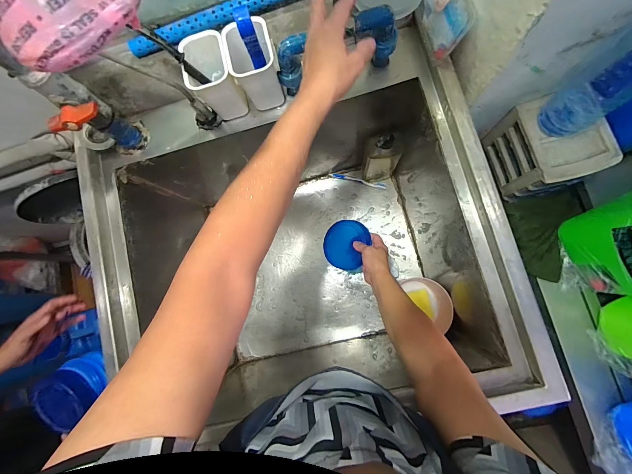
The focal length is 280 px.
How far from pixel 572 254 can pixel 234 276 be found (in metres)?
0.72

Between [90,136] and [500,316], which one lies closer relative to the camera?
[500,316]

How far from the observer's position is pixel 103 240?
1.754ft

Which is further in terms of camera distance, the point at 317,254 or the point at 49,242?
the point at 49,242

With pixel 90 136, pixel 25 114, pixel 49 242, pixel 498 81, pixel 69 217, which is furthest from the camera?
pixel 49 242

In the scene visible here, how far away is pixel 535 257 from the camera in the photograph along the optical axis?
65.6cm

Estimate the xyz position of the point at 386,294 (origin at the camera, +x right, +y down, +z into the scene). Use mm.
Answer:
(130, 107, 517)

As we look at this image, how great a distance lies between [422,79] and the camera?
0.51 metres

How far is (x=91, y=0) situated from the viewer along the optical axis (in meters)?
0.12

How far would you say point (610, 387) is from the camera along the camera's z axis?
0.62 metres

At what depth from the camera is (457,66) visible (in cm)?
48.7

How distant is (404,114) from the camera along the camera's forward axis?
600mm

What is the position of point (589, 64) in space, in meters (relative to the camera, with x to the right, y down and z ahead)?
(0.422, -0.266, 0.432)

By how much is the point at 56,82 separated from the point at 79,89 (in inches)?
1.18

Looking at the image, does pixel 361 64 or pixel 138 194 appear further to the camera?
pixel 138 194

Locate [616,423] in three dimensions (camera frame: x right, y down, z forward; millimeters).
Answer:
(634, 395, 592)

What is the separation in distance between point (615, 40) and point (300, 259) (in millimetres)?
776

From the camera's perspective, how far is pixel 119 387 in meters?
0.20

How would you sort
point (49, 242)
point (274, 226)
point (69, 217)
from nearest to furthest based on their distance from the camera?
point (274, 226)
point (69, 217)
point (49, 242)

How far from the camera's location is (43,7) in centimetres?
11.6

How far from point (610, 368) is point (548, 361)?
395 millimetres

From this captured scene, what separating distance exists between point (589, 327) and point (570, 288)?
9.4 centimetres

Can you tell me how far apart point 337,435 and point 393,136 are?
1.983ft
